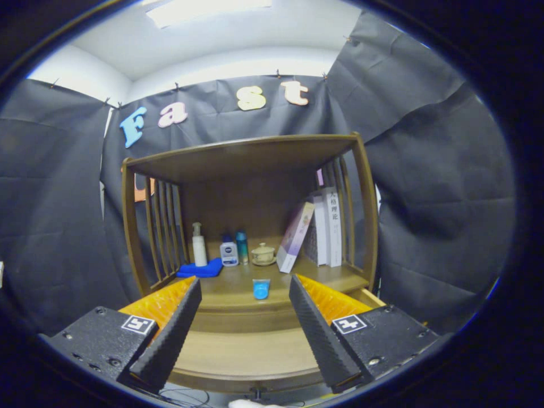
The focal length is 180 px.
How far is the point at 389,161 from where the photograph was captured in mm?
807

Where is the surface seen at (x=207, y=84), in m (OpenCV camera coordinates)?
(-0.505, -1.189, 1.153)

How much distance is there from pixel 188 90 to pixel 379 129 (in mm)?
1462

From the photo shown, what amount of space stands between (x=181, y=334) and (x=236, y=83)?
1.717m

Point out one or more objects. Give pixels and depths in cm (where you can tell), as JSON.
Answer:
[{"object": "small blue container", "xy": [260, 288], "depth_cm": 38.8}, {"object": "folded blue cloth", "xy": [200, 270], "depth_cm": 53.8}, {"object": "wooden cabinet", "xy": [361, 216]}, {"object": "small white jar", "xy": [228, 254], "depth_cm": 62.7}, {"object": "drawer", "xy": [243, 353]}, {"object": "beige lidded pot", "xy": [263, 255], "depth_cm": 60.3}]

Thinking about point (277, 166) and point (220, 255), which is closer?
point (277, 166)

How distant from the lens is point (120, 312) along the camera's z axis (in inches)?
2.08

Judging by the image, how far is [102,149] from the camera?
0.857 metres

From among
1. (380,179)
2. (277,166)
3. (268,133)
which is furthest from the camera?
(268,133)

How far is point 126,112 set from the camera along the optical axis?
96.1 centimetres

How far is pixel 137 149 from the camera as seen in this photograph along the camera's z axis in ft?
3.145

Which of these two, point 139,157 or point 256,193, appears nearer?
point 256,193

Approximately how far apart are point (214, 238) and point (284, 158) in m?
0.428

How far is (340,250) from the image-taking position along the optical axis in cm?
49.9

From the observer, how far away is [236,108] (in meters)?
1.159

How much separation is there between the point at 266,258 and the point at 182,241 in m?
0.331

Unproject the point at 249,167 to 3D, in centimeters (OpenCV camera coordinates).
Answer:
(-6.7, -12.9, 54.8)

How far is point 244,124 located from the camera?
1147 mm
